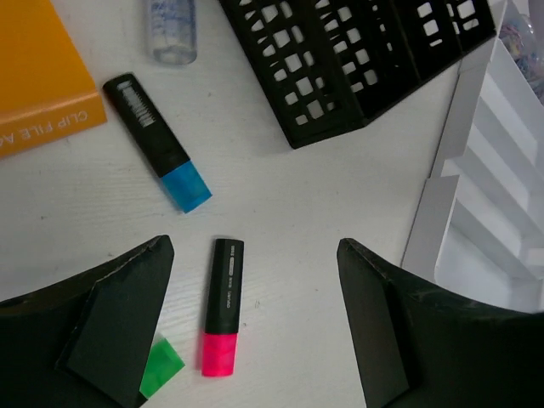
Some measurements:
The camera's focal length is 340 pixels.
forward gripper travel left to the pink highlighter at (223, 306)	21 millimeters.
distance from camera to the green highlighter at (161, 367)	230 millimeters.
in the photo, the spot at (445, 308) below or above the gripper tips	Below.
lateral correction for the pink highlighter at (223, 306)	Left: 27 millimeters.
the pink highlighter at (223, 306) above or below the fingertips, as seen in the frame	Below.
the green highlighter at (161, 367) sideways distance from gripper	Left: 67 millimeters.
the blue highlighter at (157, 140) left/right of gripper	Left.
